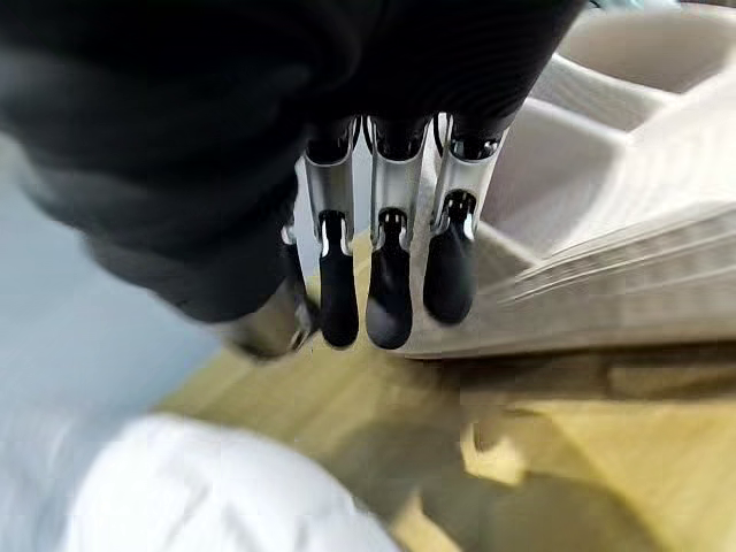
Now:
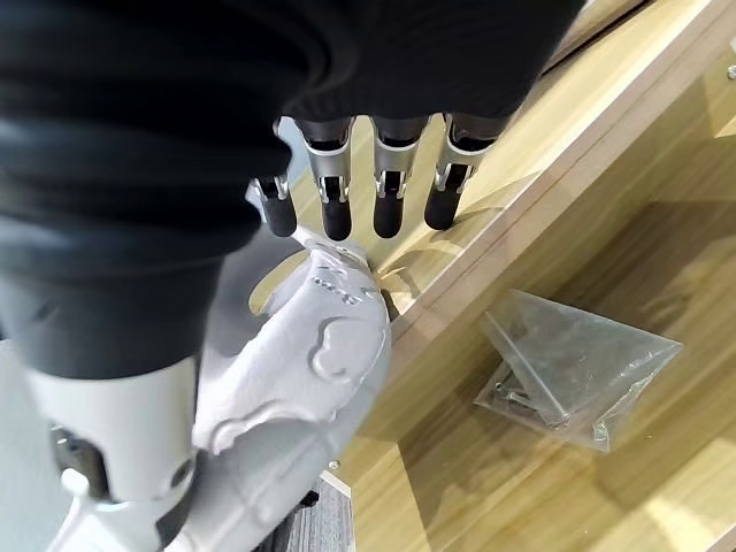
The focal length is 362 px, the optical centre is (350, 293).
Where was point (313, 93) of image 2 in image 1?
on the gripper
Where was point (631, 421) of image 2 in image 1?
out of view
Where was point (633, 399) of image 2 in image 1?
out of view
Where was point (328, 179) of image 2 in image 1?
moved
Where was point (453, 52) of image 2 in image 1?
on the gripper
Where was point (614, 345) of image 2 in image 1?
out of view
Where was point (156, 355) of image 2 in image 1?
on the gripper
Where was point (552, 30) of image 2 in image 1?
on the gripper
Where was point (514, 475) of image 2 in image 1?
out of view
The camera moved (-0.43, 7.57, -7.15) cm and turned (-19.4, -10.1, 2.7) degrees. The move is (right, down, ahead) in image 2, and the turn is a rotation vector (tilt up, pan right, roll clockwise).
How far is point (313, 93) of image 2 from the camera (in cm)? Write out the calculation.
In image 1: it moves with the camera, so can't triangulate
Depth by eye ≈ 6.6 cm
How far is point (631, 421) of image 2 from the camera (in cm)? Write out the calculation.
In image 1: out of view, so can't triangulate
Depth by eye ≈ 24.1 cm
